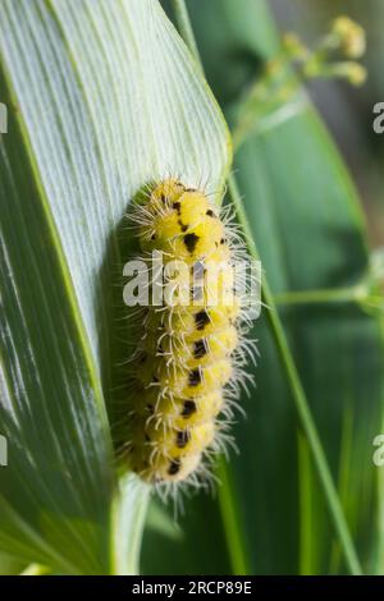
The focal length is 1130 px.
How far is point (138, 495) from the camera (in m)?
0.078
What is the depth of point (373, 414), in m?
0.092
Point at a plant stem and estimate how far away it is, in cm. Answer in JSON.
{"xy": [301, 398], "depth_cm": 8.0}
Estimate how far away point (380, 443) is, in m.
0.089
